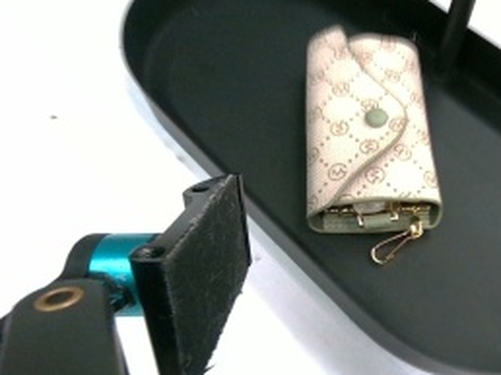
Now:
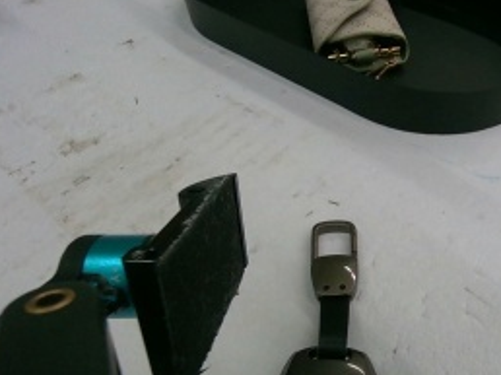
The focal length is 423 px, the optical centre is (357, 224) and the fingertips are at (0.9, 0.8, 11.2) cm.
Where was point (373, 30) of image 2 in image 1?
[396, 193]
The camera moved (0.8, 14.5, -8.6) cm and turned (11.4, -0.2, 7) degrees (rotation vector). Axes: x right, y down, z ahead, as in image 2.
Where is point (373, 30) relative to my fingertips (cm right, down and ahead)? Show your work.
In image 1: (396, 193)
Lens distortion: small
Corrected for the turn = (396, 193) rotated by (-11.4, 0.2, -7) degrees = (399, 273)
Disparity in y = 273 − 30 = 243 px
Pixels from centre = 273 − 224 = 49 px
Depth = (focal length × move down − pixels from centre × move ahead) / disparity = (423 × 14.5 − 49 × (-8.6)) / 243 = (6133.5 − (-421.4)) / 243 = 6554.9 / 243 = 27.0 cm
Right of the camera = (x − centre x) × depth / focal length = (373 − 357) × 27.0 / 423 = 1.0 cm
Down from the camera = (y − centre y) × depth / focal length = (30 − 224) × 27.0 / 423 = -12.4 cm
Offset = (right, down, depth) − fingertips = (1.0, -12.4, 27.0) − (0.9, 0.8, 11.2) = (0.1, -13.2, 15.8) cm
Is that point where the fingertips would close? no
